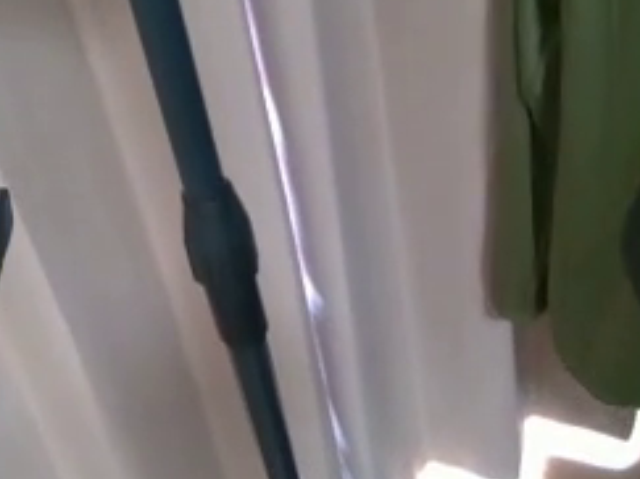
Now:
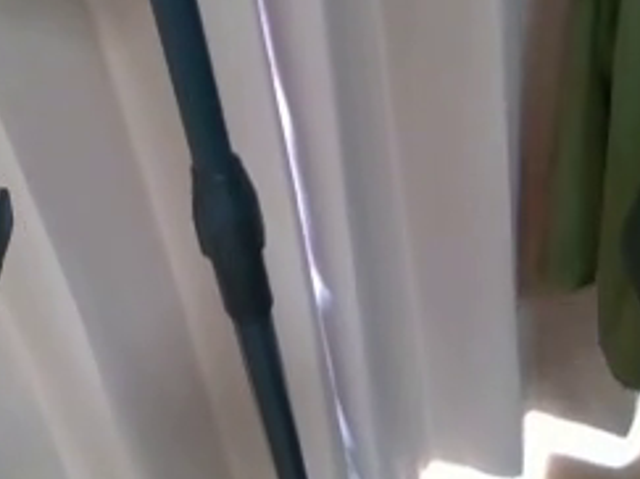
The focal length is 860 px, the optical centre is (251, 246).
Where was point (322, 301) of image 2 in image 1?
[314, 308]
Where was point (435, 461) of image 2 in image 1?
[431, 465]
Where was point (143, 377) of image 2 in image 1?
[134, 384]
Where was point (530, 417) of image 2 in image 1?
[529, 421]
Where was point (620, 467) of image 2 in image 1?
[620, 469]
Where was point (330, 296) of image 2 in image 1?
[322, 302]
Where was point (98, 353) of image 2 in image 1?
[88, 362]
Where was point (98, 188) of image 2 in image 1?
[86, 197]
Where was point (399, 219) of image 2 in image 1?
[392, 224]
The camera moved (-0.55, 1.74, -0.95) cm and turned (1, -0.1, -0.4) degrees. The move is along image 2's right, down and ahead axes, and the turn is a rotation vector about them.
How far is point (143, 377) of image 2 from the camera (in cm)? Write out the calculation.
In image 1: (134, 384)
Lens distortion: small
With the camera's turn undone = (134, 384) rotated by (-1, 0.1, 0.4) degrees = (134, 399)
Shift in y = 399 − 377 = 22 px
Pixels from centre = 399 − 246 = 153 px
Depth = (focal length × move down − pixels from centre × move ahead) / shift = (860 × 1.74 − 153 × (-0.95)) / 22 = (1496.4 − (-145.35)) / 22 = 1641.75 / 22 = 74.6 cm
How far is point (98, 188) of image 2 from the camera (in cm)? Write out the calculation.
In image 1: (86, 197)
Lens distortion: small
With the camera's turn undone = (86, 197) rotated by (-1, 0.1, 0.4) degrees = (88, 211)
Shift in y = 211 − 188 = 23 px
Pixels from centre = 211 − 246 = -35 px
Depth = (focal length × move down − pixels from centre × move ahead) / shift = (860 × 1.74 − (-35) × (-0.95)) / 23 = (1496.4 − 33.25) / 23 = 1463.15 / 23 = 63.6 cm
